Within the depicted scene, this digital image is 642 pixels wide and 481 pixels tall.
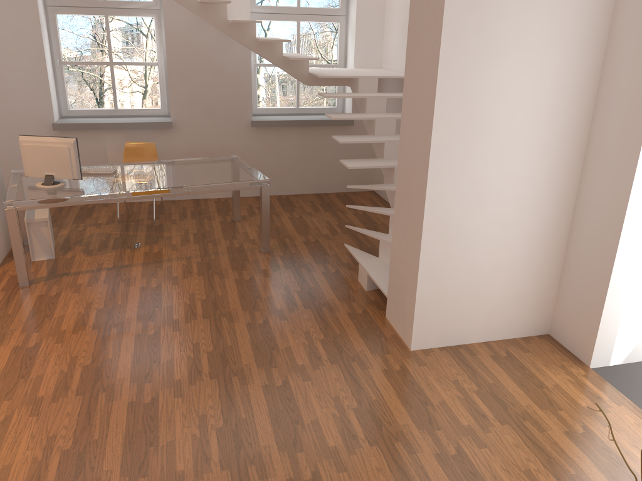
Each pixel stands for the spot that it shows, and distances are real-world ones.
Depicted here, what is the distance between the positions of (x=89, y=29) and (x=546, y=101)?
6.93 m

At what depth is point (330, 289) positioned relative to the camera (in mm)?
4801

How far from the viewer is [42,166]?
4871 mm

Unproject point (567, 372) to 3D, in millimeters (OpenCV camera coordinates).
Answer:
(1647, 883, 3721)

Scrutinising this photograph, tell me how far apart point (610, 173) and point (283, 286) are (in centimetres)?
266

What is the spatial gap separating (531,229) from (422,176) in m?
0.91

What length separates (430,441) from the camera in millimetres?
3065

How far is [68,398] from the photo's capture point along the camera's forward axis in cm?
333

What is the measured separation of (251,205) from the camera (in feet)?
22.9

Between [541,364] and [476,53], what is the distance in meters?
2.11

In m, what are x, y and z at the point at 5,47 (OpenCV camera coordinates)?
(-3.44, -2.10, 6.05)

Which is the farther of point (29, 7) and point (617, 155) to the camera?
point (29, 7)

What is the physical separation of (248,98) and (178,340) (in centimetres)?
382

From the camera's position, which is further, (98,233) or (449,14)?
(98,233)

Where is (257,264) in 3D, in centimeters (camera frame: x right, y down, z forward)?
(-60, 23, 526)

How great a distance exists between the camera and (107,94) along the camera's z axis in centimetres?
840

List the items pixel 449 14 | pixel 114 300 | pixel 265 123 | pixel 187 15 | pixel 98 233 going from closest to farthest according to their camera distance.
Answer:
pixel 449 14
pixel 114 300
pixel 98 233
pixel 187 15
pixel 265 123

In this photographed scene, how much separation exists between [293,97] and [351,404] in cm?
669

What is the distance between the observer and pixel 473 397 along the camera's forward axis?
135 inches

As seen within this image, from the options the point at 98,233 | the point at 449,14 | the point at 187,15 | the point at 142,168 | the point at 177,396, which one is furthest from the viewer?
the point at 187,15

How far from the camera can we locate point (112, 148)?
670 cm

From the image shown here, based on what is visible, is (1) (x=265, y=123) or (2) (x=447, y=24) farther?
(1) (x=265, y=123)

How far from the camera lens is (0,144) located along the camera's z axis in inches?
251
